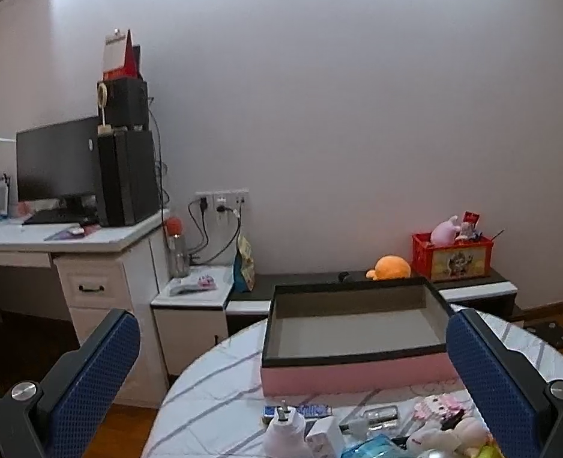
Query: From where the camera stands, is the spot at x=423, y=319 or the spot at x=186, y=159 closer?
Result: the spot at x=423, y=319
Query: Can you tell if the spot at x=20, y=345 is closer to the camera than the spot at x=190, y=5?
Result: no
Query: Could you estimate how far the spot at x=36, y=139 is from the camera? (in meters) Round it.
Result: 1.4m
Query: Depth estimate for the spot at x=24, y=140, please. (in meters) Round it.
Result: 1.5m
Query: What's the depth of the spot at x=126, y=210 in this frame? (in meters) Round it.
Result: 1.3m
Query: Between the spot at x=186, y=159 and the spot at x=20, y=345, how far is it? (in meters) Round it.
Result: 1.5m
